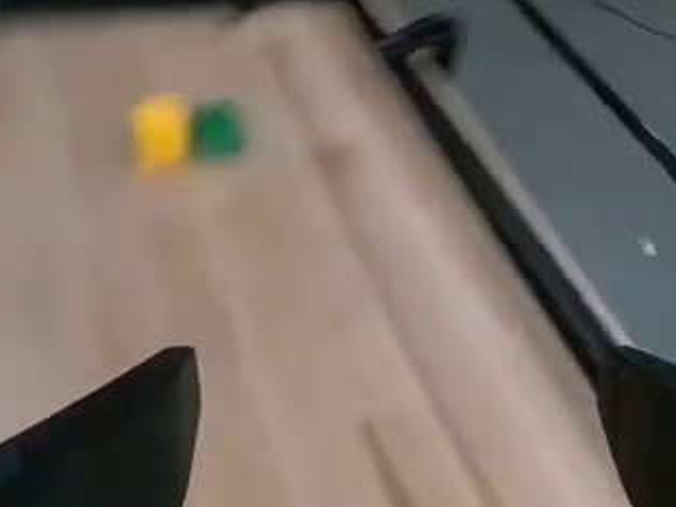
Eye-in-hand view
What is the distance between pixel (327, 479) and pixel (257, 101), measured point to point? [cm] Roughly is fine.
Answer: roughly 30 centimeters
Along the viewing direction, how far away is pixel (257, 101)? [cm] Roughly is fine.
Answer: It's 54 centimeters away.
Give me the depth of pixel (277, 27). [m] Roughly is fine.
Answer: Roughly 0.61 meters from the viewpoint.
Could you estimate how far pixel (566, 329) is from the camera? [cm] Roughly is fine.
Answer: About 43 centimeters from the camera.
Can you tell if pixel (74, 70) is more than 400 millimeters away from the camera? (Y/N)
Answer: Y
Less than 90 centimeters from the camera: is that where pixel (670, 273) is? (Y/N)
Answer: N
